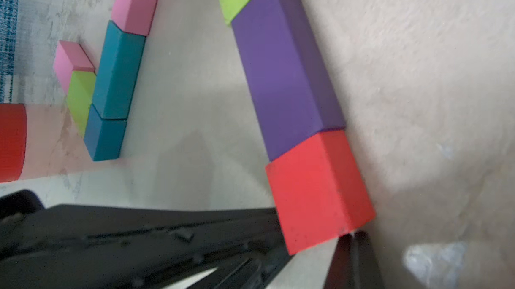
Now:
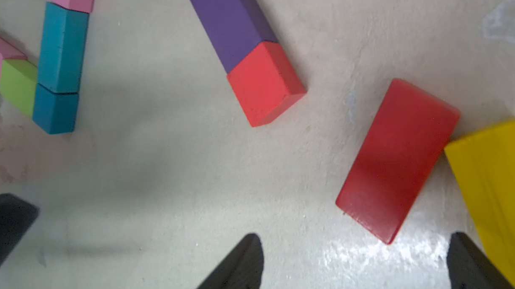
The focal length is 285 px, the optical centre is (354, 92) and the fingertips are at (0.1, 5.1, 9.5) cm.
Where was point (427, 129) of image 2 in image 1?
out of view
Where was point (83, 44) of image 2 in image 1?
[136, 68]
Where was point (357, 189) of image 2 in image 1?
out of view
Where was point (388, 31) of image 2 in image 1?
out of view
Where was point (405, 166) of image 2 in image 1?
out of view
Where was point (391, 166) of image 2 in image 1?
out of view
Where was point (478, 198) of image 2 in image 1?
out of view
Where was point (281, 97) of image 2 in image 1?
[337, 230]
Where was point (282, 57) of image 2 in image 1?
[346, 158]
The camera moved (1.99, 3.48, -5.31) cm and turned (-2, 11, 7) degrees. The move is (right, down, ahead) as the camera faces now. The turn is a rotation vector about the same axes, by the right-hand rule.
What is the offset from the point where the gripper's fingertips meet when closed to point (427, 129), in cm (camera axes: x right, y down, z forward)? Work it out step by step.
In image 1: out of view, so can't triangulate
Estimated depth: about 11.5 cm
Right of the camera = (x - centre x) * depth / focal length = (427 - 354) * 11.5 / 285 = 2.9 cm
Down from the camera = (y - centre y) * depth / focal length = (129 - 92) * 11.5 / 285 = 1.5 cm
Offset = (right, down, depth) - fingertips = (2.9, 1.5, 11.5) - (0.1, 5.1, 9.5) = (2.8, -3.6, 2.0) cm
Is that point where the fingertips would close? no
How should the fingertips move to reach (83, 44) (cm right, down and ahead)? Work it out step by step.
In image 1: (136, 68)
Lens distortion: small
Corrected for the turn = (136, 68) rotated by (2, -11, -7) degrees = (30, 88)
Disparity in x = 30 - 83 = -53 px
Pixels from centre = 30 - 354 = -324 px
Depth = (focal length * move right - pixels from centre * move ahead) / disparity = (285 * 1.99 - (-324) * (-5.31)) / (-53) = (567.15 - 1720.44) / (-53) = -1153.29 / (-53) = 21.8 cm
Right of the camera: about -20.9 cm
Down from the camera: about -3.4 cm
Offset = (right, down, depth) - fingertips = (-20.9, -3.4, 21.8) - (0.1, 5.1, 9.5) = (-21.0, -8.5, 12.3) cm
Is that point where the fingertips would close? no
